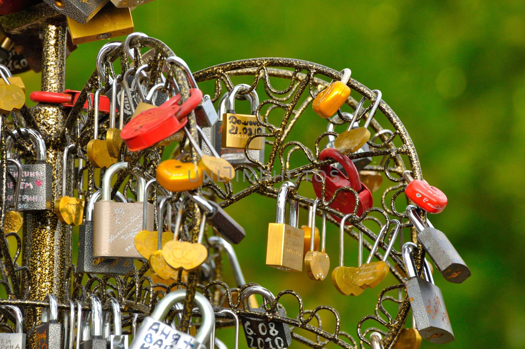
Operator: Determine whether the brass padlock near (x=119, y=220) is wider than 3.1 cm. Write 1 for yes and 0 for no.
Robot: 1
Operator: Determine whether the lock shackle near (x=199, y=304) is wider than 2 cm. Write 1 for yes and 0 for no.
Robot: 1
Operator: Figure out the length of the brass padlock near (x=119, y=220). Measure in centimeters. No need to be exact.
Robot: 8 cm
Operator: What is the length of the padlock near (x=426, y=302) at its widest or tallest, whichever is longer, in centimeters? No need to be exact.
Robot: 8 cm
Operator: Is the brass padlock near (x=119, y=220) farther from the camera than the red padlock near (x=159, y=122), or is it the other way around?
Robot: the brass padlock
Operator: Estimate depth: the padlock near (x=426, y=302). Measure in centimeters. No need to be exact.
Robot: 72 cm
